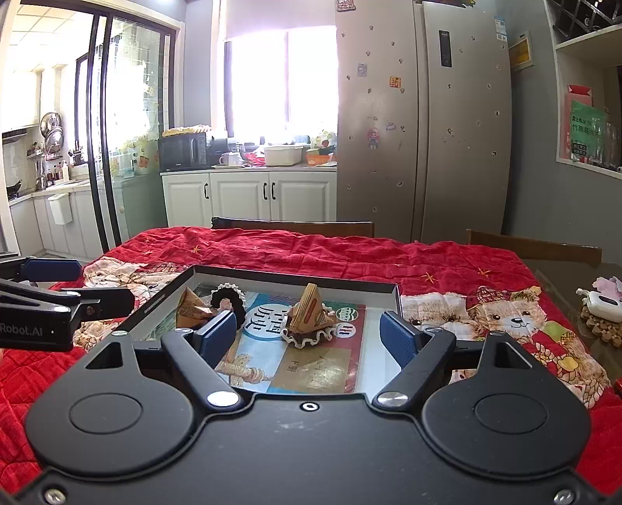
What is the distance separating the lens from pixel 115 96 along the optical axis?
154.7 cm

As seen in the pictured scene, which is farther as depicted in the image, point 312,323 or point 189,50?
point 189,50

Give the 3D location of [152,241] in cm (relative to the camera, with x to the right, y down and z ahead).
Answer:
(-38.9, -0.9, 64.9)

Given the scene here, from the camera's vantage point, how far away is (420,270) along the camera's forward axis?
487 millimetres

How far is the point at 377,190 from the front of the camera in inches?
54.66

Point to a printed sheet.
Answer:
(268, 315)

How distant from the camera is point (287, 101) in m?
2.07

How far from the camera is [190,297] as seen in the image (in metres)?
0.34

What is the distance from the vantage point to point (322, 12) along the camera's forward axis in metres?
1.71

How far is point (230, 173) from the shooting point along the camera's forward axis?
1.89 meters

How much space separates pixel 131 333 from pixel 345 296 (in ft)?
0.96

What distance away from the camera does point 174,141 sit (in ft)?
6.26

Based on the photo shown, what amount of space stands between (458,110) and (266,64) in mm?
1580

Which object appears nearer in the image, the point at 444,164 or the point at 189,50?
the point at 444,164

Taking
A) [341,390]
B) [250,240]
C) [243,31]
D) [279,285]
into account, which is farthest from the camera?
[243,31]

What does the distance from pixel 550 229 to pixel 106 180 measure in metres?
2.50

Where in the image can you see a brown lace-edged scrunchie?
(311, 338)

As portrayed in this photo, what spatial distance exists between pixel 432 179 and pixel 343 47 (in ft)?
2.55

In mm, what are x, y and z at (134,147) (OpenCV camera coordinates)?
(-1341, -742, 1841)
